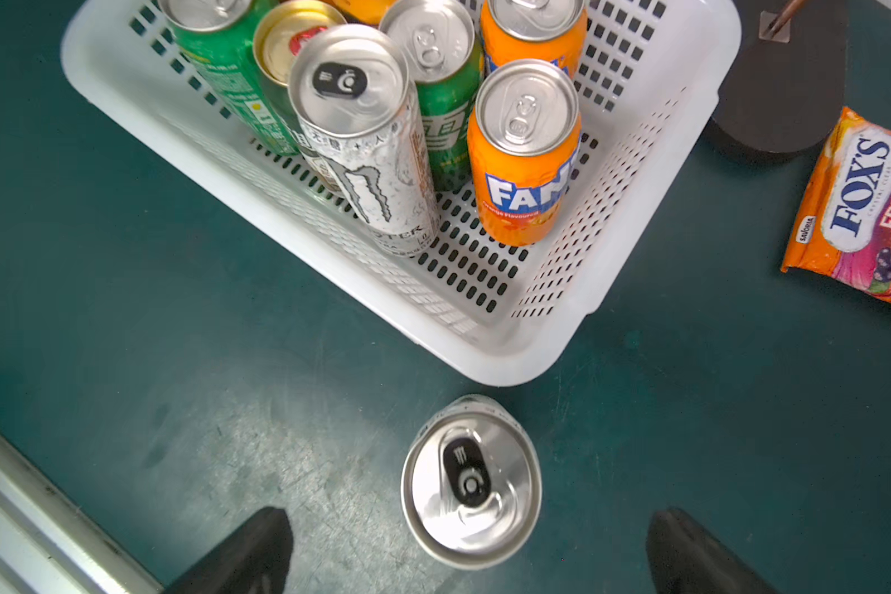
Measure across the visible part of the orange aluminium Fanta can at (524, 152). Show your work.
Real size ~ 5.9 cm
Edges: (468, 142), (573, 162)
Size in pixels = sqrt((573 - 468)**2 + (162 - 142)**2) = 107 px
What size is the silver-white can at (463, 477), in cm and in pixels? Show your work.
Real size ~ 5.7 cm
Edges: (421, 430), (523, 544)
Size in pixels = sqrt((523 - 421)**2 + (544 - 430)**2) = 153 px
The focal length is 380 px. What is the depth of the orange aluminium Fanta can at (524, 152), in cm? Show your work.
Depth = focal length * real size / size in pixels = 380 * 5.9 / 107 = 21.0 cm
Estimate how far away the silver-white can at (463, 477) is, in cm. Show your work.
Depth = focal length * real size / size in pixels = 380 * 5.7 / 153 = 14.2 cm
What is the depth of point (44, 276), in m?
0.32
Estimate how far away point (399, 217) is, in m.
0.24
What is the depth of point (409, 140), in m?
0.19
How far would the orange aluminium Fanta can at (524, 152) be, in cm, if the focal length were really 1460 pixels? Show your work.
Depth = focal length * real size / size in pixels = 1460 * 5.9 / 107 = 80.5 cm
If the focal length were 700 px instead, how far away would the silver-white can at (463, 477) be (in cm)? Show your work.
Depth = focal length * real size / size in pixels = 700 * 5.7 / 153 = 26.1 cm
